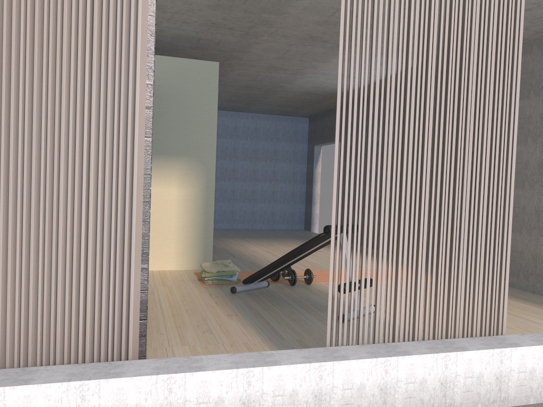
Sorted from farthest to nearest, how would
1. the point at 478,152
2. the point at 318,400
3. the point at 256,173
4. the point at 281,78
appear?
1. the point at 256,173
2. the point at 281,78
3. the point at 478,152
4. the point at 318,400

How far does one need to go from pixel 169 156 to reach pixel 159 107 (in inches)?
22.4

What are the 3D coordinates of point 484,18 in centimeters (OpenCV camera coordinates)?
(116, -101, 256)

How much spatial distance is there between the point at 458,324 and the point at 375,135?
115cm

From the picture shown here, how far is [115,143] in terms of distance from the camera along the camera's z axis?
2017 millimetres

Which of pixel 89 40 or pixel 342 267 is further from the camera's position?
pixel 342 267

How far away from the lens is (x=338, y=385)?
2.15 meters

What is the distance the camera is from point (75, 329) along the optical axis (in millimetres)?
2014

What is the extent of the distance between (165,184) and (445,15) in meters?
3.83

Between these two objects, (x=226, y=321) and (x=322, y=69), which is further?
(x=322, y=69)

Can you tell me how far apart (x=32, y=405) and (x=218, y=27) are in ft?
14.2

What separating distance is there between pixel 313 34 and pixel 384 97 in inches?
129

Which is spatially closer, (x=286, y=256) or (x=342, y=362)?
(x=342, y=362)

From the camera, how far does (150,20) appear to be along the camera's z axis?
2.52m

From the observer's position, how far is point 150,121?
2548 millimetres

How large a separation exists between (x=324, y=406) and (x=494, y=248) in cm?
132

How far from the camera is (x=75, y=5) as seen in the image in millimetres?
1947

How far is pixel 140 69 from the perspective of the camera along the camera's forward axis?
2035 millimetres

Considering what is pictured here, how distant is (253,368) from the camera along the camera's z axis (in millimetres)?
2027

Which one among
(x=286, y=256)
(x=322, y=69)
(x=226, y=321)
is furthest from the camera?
(x=322, y=69)

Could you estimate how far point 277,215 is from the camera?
11.5 m

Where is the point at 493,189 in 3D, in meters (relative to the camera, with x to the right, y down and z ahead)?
(1.23, -0.08, 2.61)

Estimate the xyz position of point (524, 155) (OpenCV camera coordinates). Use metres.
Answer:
(2.81, -0.54, 5.22)
